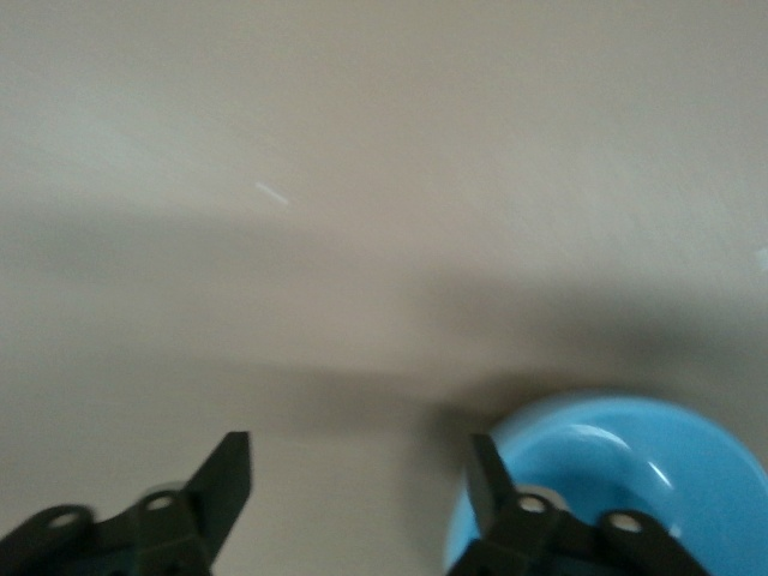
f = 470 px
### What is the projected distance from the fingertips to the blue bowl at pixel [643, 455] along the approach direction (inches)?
Looks like 2.0 inches.

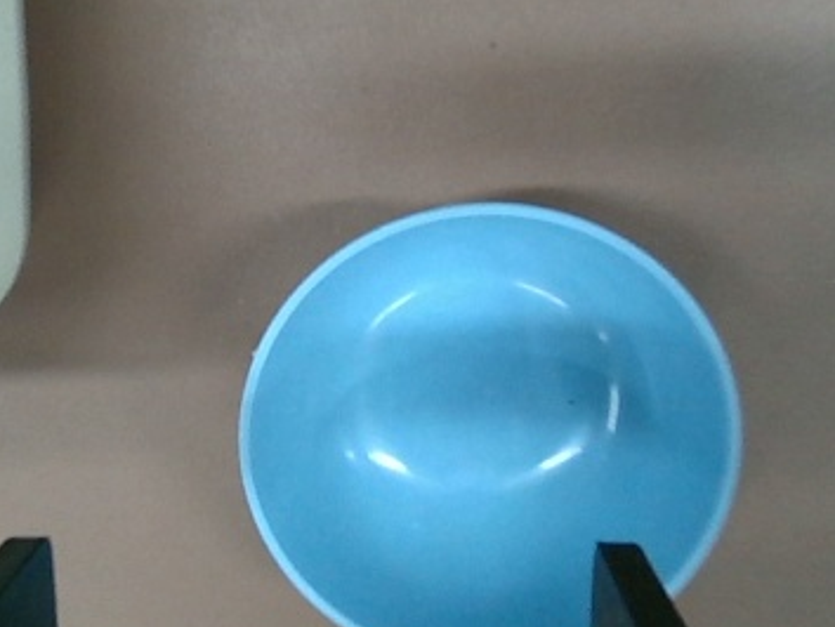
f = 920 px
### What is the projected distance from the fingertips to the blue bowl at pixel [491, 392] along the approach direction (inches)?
Looks like 5.1 inches.

